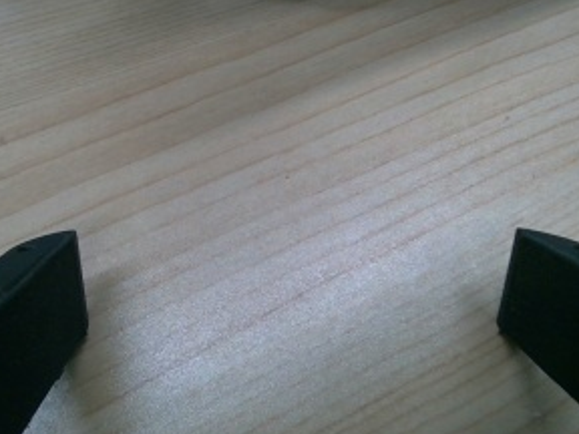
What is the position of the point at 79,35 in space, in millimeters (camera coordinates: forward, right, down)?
(150, -76, -66)

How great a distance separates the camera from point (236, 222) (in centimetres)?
12.4

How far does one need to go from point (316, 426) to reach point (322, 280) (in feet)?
0.12

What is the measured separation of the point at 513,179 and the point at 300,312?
78mm

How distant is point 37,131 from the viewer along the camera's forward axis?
0.13 meters

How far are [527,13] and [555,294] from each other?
0.14 m

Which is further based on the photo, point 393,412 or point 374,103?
point 374,103

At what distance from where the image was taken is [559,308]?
82 millimetres

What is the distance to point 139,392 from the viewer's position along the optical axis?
10.1 centimetres

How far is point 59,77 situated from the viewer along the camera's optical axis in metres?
0.14

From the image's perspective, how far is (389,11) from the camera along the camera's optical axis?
6.66 inches

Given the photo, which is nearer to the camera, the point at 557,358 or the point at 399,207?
the point at 557,358

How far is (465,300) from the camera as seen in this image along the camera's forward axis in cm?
12.0

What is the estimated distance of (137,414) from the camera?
3.90 inches

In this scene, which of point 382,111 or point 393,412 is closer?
point 393,412

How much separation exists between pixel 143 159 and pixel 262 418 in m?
0.08

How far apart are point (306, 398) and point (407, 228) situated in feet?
0.18

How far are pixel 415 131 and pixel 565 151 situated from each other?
45 millimetres

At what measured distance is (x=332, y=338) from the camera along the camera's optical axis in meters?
0.11

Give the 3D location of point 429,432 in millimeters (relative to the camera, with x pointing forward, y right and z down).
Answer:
(104, 32, 50)

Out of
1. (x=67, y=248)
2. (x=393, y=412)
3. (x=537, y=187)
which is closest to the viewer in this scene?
(x=67, y=248)

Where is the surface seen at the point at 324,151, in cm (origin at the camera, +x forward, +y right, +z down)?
(13.7, 1.0, -2.0)

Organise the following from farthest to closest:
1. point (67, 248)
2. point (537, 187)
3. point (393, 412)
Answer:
point (537, 187) → point (393, 412) → point (67, 248)
